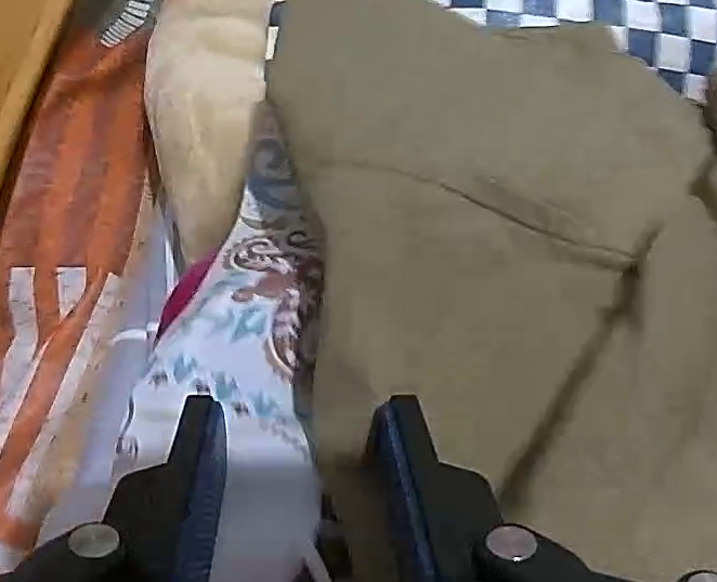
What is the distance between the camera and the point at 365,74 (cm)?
Somewhere near 15.1 centimeters.
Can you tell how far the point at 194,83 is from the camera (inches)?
I'd estimate 9.6 inches.
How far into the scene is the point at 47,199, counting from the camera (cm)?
That's 27.0 centimeters.
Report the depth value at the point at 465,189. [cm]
Somewhere near 14.5 centimeters.
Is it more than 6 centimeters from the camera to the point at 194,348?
Yes
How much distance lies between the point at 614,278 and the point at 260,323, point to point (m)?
Just about 0.082 meters.
